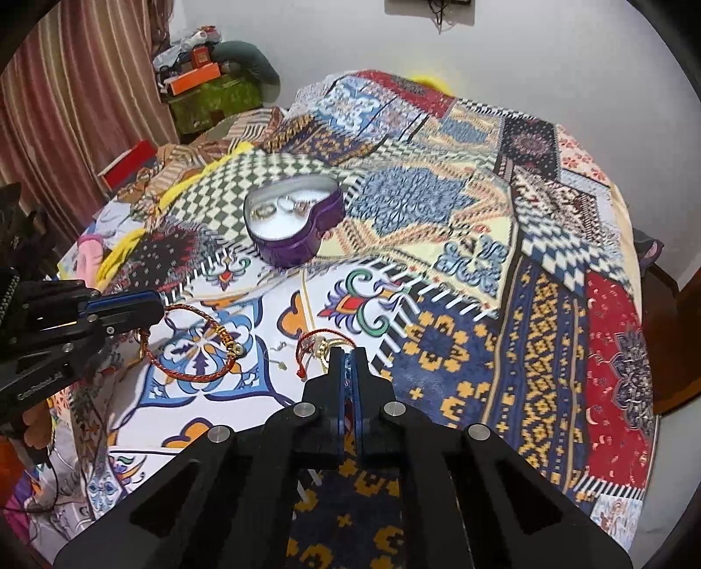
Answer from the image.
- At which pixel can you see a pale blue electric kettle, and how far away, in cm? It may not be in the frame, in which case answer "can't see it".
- can't see it
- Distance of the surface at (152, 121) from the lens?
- 116.2cm
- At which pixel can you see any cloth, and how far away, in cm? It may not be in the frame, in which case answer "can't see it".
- (193, 346), 15.5cm
